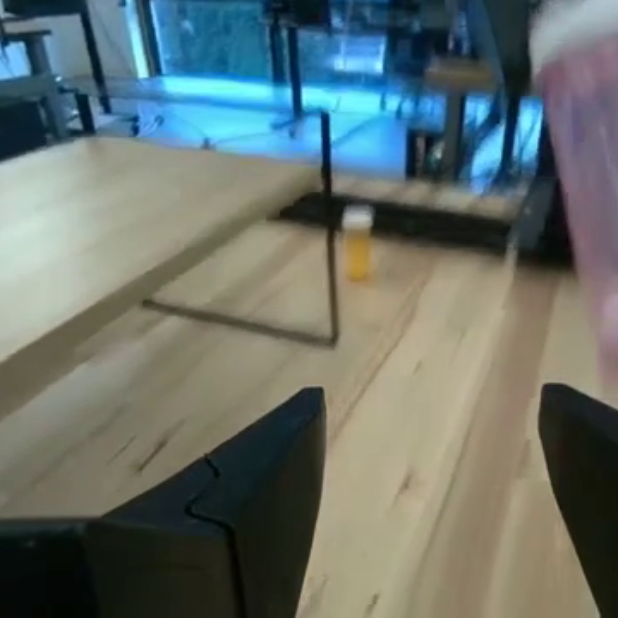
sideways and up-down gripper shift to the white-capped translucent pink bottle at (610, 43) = Right by 0.026 m, up by 0.066 m.
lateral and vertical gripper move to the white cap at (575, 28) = Right by 0.021 m, up by 0.068 m.
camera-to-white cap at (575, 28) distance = 0.089 m.
